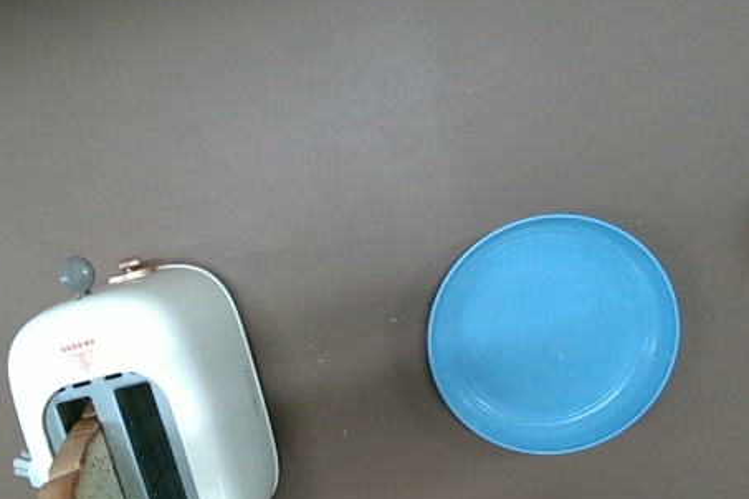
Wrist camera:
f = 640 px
(1) If the wrist turned the camera away from the blue plate @ column 553, row 334, would it be turning left or right?
Solution: Left.
(2) In an unaltered print of this photo, which half, left or right, should you tell a friend to check for the toaster?
Solution: Left.
